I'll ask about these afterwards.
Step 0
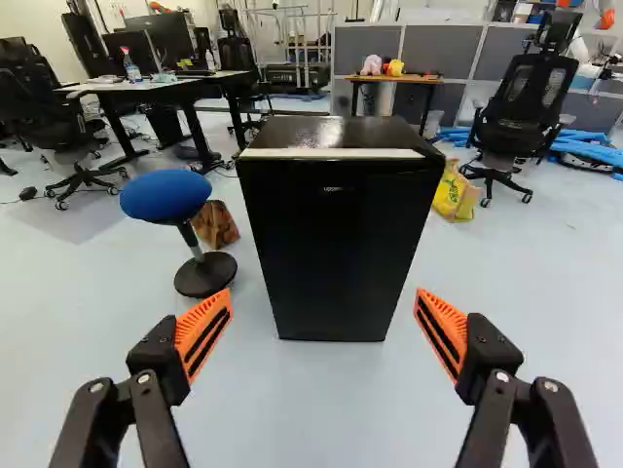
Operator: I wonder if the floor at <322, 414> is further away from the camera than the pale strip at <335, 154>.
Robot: Yes.
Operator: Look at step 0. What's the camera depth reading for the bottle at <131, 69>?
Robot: The depth is 1691 mm.
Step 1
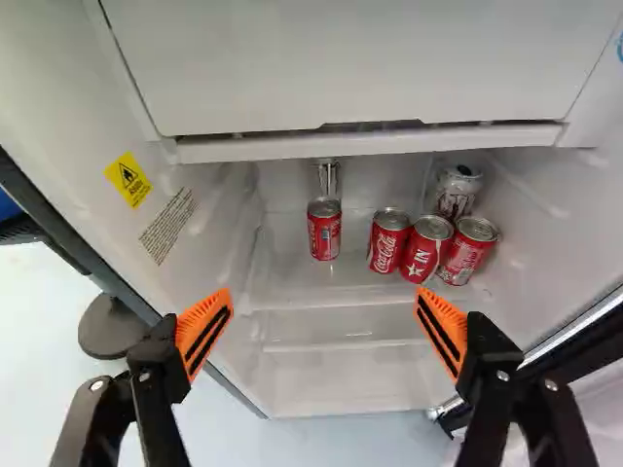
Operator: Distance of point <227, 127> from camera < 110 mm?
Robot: No.
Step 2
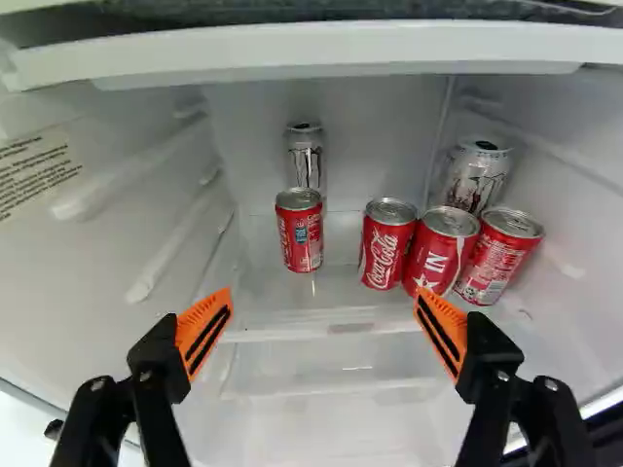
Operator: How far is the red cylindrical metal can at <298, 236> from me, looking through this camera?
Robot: 277 mm.
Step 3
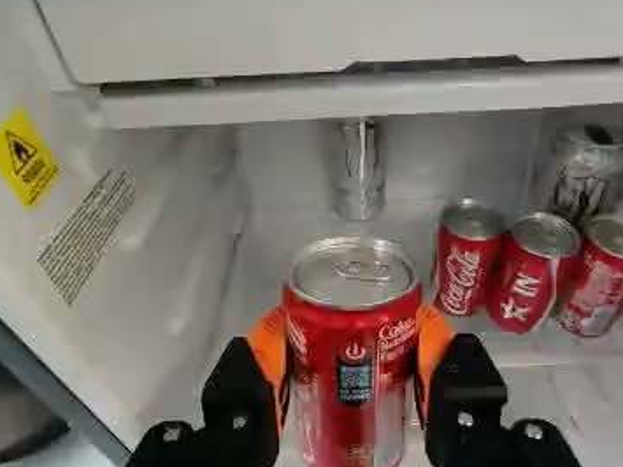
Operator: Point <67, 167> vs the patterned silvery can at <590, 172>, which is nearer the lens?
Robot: Point <67, 167>, it seems.
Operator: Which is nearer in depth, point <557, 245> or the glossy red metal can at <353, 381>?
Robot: The glossy red metal can at <353, 381> is the nearer one.
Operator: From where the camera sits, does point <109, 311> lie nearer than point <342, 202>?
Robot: Yes.
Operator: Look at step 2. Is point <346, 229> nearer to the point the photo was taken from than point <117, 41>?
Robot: No.
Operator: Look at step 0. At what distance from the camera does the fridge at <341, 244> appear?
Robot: Looks like 645 mm.
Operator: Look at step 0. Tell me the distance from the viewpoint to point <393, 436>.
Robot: Point <393, 436> sits about 763 mm away.
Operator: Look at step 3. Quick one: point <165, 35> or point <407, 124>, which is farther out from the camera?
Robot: It's point <407, 124>.
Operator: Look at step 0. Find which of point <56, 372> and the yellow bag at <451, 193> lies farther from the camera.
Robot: I'd go with the yellow bag at <451, 193>.
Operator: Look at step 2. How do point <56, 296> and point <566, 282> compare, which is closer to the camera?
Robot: I'd say point <56, 296>.
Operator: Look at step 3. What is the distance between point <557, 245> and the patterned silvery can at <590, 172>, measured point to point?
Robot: 71 mm
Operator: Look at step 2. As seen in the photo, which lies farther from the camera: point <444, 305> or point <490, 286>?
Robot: Point <490, 286> is further away.
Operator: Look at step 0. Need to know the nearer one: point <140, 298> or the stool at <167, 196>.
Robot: Going with the stool at <167, 196>.
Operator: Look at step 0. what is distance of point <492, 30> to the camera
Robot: Around 2282 mm.
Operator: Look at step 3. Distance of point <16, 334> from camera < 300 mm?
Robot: Yes.
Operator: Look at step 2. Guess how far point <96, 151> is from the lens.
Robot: 164 mm or so.
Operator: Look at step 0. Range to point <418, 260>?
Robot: About 1372 mm.
